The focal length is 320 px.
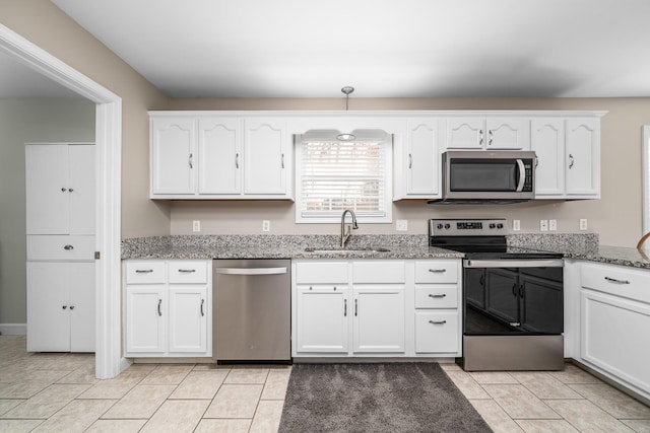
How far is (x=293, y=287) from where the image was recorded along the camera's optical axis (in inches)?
101

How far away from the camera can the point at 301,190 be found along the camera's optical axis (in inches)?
128

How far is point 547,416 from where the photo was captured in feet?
6.35

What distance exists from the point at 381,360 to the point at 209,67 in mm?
2790

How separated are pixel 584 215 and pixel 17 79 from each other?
549 cm

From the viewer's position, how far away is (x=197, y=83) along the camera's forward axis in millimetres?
2963

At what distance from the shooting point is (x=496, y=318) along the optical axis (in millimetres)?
2498

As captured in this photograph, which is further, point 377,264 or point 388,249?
point 388,249

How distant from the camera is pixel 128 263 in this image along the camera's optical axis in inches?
99.7

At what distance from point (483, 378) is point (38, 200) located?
396 cm

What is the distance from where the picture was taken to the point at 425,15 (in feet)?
6.58

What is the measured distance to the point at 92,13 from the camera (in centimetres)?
200

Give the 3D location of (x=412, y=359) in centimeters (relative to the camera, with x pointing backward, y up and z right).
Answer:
(-263, -117, 72)

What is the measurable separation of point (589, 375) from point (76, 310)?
422cm

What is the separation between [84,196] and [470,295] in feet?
11.0

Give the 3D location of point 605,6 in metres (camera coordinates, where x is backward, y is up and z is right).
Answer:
(-1.93, 1.26, 1.69)

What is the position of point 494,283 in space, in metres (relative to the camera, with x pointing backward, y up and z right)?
(-2.50, -0.52, 1.31)

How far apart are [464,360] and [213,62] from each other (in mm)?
3079

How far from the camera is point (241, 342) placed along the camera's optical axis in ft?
8.32

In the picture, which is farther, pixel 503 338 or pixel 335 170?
pixel 335 170

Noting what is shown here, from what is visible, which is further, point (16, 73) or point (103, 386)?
point (16, 73)
